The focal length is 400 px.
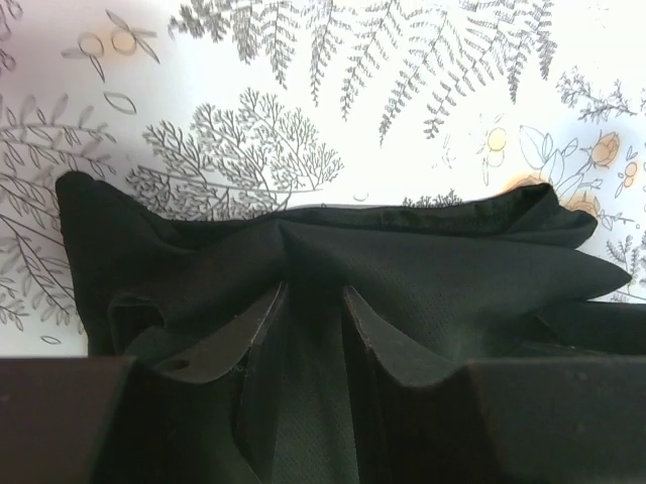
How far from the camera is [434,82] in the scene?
155 mm

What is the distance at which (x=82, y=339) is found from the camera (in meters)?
0.14

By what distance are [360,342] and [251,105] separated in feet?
0.29

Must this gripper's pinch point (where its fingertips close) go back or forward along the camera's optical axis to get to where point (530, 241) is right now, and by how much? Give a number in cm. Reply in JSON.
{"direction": "forward", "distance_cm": 3.6}

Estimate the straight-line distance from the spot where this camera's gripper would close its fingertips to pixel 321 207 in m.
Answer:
0.03

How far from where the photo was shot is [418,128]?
0.521 ft

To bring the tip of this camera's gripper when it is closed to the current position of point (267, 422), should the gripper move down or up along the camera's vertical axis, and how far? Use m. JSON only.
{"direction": "down", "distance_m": 0.028}

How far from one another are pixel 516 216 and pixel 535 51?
0.07 m

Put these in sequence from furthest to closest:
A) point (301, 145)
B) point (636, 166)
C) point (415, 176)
point (636, 166)
point (415, 176)
point (301, 145)

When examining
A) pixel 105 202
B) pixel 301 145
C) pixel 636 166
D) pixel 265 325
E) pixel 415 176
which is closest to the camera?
pixel 265 325

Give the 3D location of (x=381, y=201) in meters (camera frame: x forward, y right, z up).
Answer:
(0.163, 0.027, 0.018)

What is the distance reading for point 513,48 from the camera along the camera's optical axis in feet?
0.53

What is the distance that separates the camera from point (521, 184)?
18.7 cm

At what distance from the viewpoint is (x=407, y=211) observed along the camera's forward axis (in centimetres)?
16.7

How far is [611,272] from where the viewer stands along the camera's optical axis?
7.39 inches

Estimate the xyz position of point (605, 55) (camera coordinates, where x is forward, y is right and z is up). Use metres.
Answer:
(0.181, 0.134, 0.088)

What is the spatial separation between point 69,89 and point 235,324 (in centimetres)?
8.5

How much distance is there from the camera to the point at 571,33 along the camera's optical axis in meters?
0.17

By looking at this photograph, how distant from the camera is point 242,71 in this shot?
13.0 centimetres

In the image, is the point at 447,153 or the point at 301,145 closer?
the point at 301,145

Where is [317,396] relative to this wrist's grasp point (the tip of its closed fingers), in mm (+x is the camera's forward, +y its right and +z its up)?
(8, 2, -42)

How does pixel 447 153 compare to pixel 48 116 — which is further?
pixel 447 153

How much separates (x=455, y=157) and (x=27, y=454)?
171mm

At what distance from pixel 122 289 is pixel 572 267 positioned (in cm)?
18.7

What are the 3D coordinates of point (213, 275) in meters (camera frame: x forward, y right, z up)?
(0.131, -0.034, -0.010)

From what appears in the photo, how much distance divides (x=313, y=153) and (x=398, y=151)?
3.6 cm

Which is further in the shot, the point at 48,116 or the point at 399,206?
the point at 399,206
